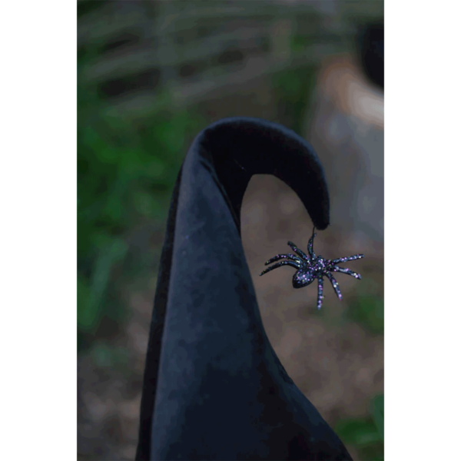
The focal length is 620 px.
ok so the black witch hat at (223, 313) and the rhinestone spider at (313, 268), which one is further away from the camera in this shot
the rhinestone spider
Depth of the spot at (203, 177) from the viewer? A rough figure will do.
45 cm
